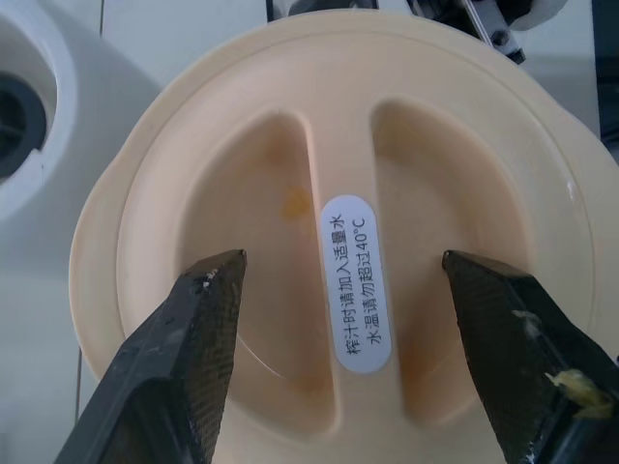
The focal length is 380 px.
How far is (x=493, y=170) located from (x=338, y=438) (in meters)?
0.079

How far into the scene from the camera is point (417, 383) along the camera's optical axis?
9.9cm

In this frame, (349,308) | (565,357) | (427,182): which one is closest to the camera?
(565,357)

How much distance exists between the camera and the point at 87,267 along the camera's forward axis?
10.4 centimetres

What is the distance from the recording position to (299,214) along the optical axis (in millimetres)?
118

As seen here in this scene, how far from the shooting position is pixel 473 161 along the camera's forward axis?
0.342 ft

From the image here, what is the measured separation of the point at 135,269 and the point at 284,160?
0.052 meters

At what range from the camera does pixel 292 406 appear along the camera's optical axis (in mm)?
98

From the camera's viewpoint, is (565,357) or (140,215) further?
(140,215)

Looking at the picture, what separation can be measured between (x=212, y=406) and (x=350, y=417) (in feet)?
0.113

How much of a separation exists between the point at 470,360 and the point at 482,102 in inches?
2.66

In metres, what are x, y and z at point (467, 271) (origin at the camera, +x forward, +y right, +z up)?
(0.094, 0.039, -0.009)

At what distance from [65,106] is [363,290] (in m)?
0.120

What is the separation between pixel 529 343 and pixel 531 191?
50 mm

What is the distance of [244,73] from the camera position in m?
0.107

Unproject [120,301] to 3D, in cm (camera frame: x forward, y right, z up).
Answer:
(10.2, -5.0, -1.8)

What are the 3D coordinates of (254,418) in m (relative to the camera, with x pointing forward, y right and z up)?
(0.093, -0.013, -0.045)

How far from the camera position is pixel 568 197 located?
98 mm

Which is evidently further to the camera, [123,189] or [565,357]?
[123,189]

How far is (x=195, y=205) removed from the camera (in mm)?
104

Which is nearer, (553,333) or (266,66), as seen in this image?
(553,333)

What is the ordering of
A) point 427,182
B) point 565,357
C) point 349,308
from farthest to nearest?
1. point 427,182
2. point 349,308
3. point 565,357

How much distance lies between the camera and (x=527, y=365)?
0.065m
